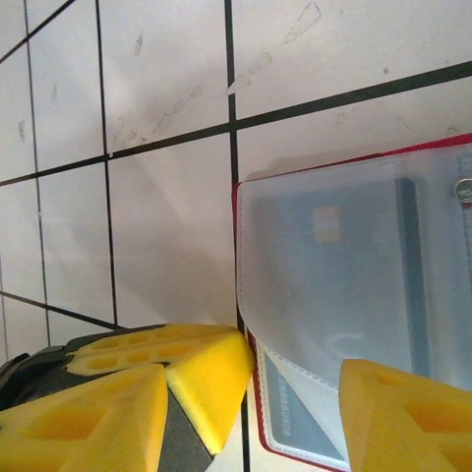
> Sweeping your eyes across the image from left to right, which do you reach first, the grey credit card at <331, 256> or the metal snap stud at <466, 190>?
the grey credit card
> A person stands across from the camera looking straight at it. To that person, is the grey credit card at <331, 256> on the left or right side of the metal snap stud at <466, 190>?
right
